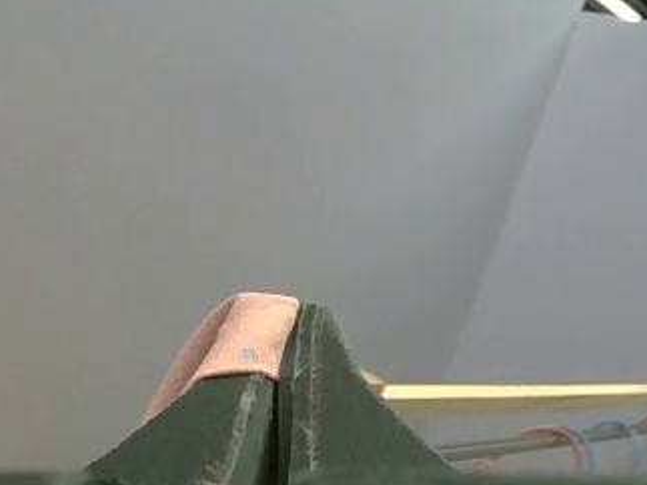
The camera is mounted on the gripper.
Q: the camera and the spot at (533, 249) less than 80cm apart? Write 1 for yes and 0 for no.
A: 0
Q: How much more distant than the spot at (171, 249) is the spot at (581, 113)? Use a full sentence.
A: Relative to the camera, the spot at (581, 113) is deeper than the spot at (171, 249) by 24.0cm.
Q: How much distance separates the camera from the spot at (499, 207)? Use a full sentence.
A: The spot at (499, 207) appears at a camera distance of 102.7cm.
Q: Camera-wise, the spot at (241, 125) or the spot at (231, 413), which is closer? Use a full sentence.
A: Of the spot at (241, 125) and the spot at (231, 413), the shallower in depth is the spot at (231, 413).
